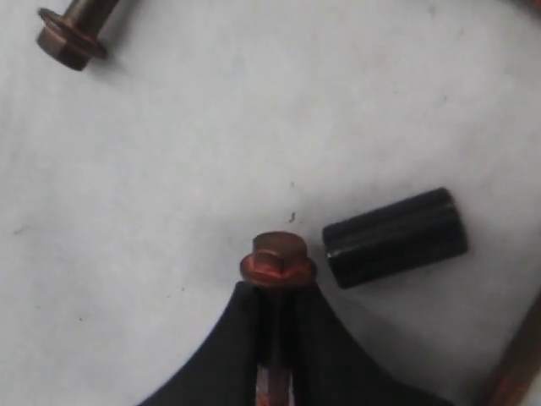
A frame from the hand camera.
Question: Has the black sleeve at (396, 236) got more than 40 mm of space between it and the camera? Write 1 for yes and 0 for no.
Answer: 1

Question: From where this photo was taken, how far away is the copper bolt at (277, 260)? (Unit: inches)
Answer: about 3.9 in

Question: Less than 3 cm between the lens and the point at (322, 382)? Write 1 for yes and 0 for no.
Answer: 0

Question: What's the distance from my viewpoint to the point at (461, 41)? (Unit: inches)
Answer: about 4.2 in

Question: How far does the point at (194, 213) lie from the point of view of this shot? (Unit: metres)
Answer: about 0.130 m

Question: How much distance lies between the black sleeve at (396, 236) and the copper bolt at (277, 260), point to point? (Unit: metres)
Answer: about 0.031 m

